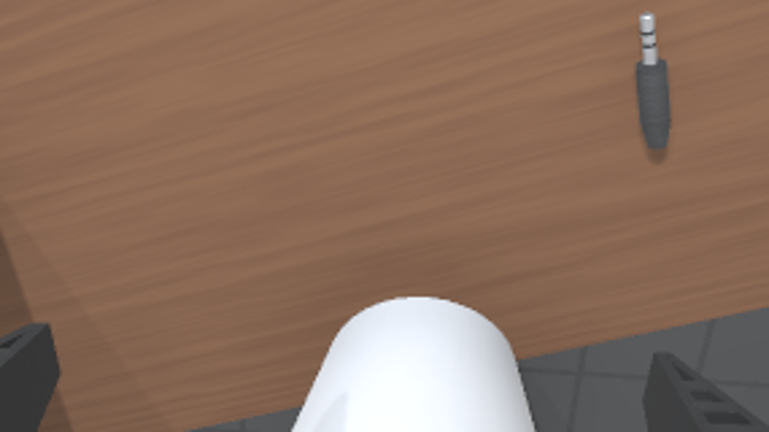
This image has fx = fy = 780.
1. The plug right of the gripper?
Yes.
2. How far do I need to slide sideways to line up with pixel (x=503, y=171)?
32 mm to the right, more or less.
3. Distance from the jaw tips to the plug along the approach axis?
Estimated 94 mm.
4. In the picture from the camera on the wrist, what's the up/down difference between the plug and the gripper's direction line?
Roughly 7 mm up.
5. Along the direction of approach, how far does pixel (x=503, y=171) lie ahead of the tips?
Approximately 104 mm.
